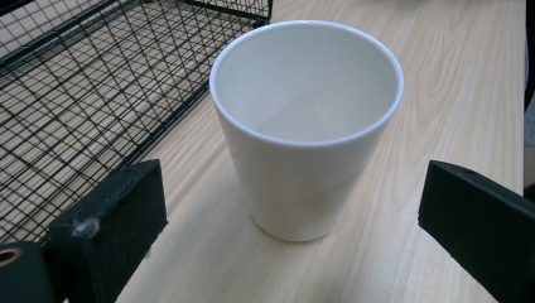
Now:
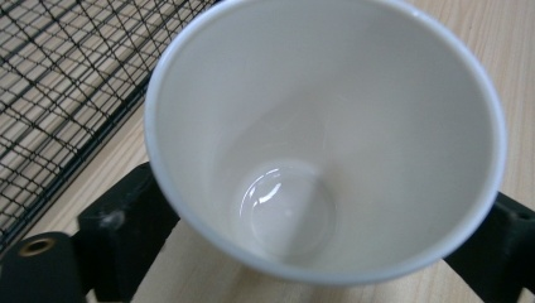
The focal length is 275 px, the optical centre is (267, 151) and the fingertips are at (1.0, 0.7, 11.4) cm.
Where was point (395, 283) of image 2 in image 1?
[381, 248]
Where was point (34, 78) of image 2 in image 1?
[110, 97]
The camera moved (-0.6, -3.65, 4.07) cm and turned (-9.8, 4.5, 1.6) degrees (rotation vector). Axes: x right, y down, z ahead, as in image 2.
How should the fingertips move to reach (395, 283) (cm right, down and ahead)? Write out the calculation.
Same point in image 1: (381, 248)
Lens distortion: small
Corrected for the turn = (381, 248) rotated by (9.8, -4.5, -1.6) degrees = (354, 193)
Parallax in y = 193 − 283 = -90 px
Pixels from centre = 193 − 151 = 42 px
Depth = (focal length × move down − pixels from centre × move ahead) / parallax = (275 × (-3.65) − 42 × 4.07) / (-90) = (-1003.75 − 170.94) / (-90) = -1174.69 / (-90) = 13.1 cm
Right of the camera = (x − centre x) × depth / focal length = (395 − 267) × 13.1 / 275 = 6.1 cm
Down from the camera = (y − centre y) × depth / focal length = (283 − 151) × 13.1 / 275 = 6.3 cm
Offset = (right, down, depth) − fingertips = (6.1, 6.3, 13.1) − (1.0, 0.7, 11.4) = (5.1, 5.6, 1.7) cm
Between the fingers? no
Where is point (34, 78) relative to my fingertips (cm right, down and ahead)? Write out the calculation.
Same point in image 1: (110, 97)
Lens distortion: small
Corrected for the turn = (110, 97) rotated by (9.8, -4.5, -1.6) degrees = (69, 47)
Parallax in x = 69 − 34 = 35 px
Pixels from centre = 69 − 267 = -198 px
Depth = (focal length × move right − pixels from centre × move ahead) / parallax = (275 × (-0.6) − (-198) × 4.07) / 35 = (-165 − (-805.86)) / 35 = 640.86 / 35 = 18.3 cm
Right of the camera ≈ -15.7 cm
Down from the camera ≈ -4.9 cm
Offset = (right, down, depth) − fingertips = (-15.7, -4.9, 18.3) − (1.0, 0.7, 11.4) = (-16.7, -5.6, 6.9) cm
Between the fingers? no
